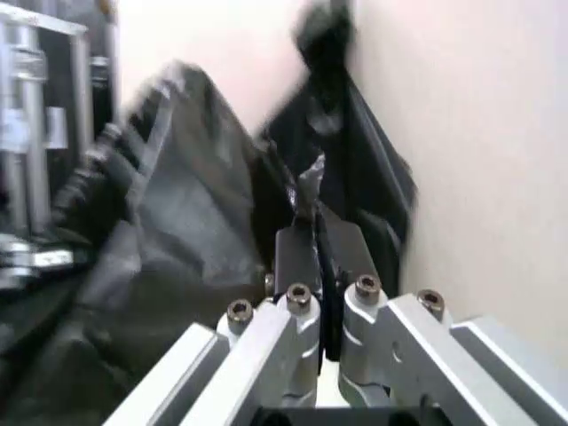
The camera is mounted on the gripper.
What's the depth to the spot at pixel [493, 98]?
11.1 inches

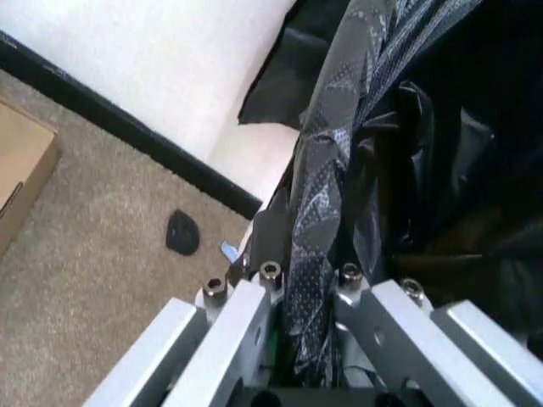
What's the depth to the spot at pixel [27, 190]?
13.3 inches

